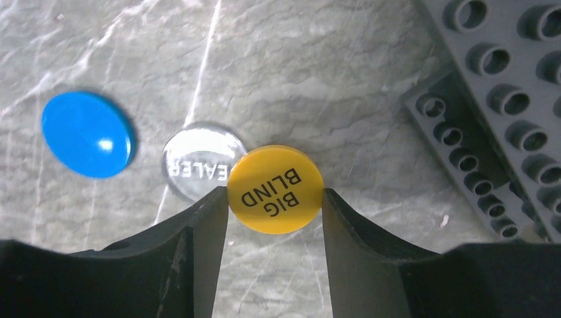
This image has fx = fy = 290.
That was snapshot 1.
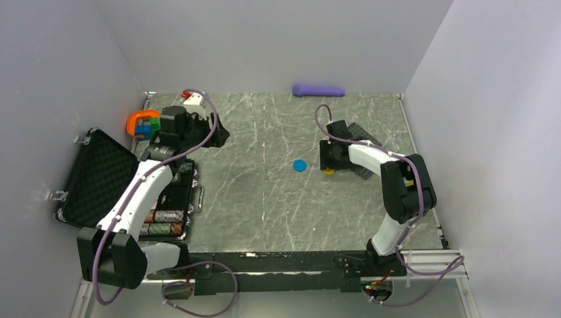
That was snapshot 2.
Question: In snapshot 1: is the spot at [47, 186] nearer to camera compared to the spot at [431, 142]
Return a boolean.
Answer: False

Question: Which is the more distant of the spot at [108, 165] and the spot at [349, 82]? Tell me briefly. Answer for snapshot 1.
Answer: My answer is the spot at [108, 165].

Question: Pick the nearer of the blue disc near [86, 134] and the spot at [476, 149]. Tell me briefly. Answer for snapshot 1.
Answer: Closer: the spot at [476, 149]

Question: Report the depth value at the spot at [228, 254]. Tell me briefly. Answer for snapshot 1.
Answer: That's 188 millimetres.

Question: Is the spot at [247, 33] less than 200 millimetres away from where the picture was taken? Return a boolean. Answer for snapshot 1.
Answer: True

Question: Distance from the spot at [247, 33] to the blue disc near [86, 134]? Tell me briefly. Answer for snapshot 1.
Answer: roughly 105 millimetres

